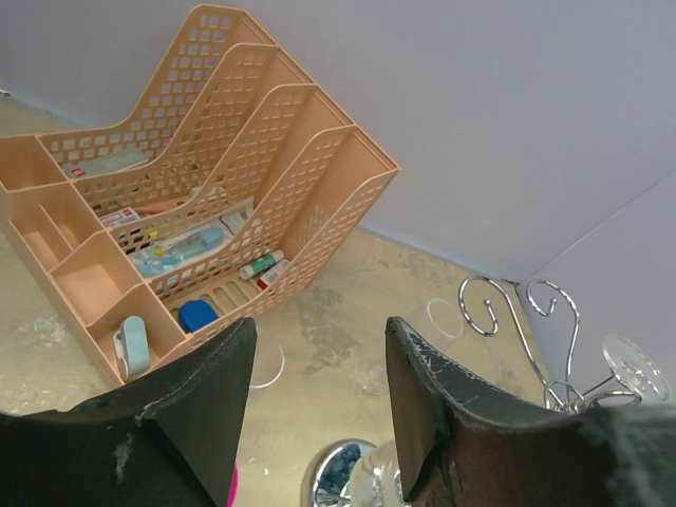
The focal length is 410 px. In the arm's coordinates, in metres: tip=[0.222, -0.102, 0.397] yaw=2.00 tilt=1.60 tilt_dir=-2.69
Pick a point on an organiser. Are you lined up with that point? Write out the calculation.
Organiser: pixel (257, 134)
Going straight down, the gripper lands: below the picture
Error right in the picture ≈ -0.021 m
Error up in the picture ≈ 0.399 m
Picture right, in the arm's axes = (cos(yaw), sin(yaw)) = (cos(2.00), sin(2.00)) = (-0.416, 0.909)
Picture up, in the arm's axes = (-sin(yaw), cos(yaw)) = (-0.909, -0.416)
Move = error right · picture right + error up · picture up = -0.021 · (-0.416, 0.909) + 0.399 · (-0.909, -0.416) = (-0.354, -0.185) m
New position = tip + move = (0.222, -0.102) + (-0.354, -0.185) = (-0.132, -0.287) m
Length of the move = √((-0.354)² + (-0.185)²) = 0.399 m
Lined up (within 0.02 m)? 0.399 ≥ 0.02, so no
